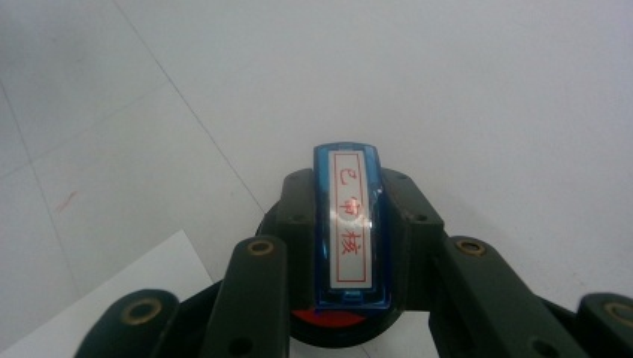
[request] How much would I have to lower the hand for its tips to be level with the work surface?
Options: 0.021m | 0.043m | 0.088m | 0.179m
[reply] 0.043m
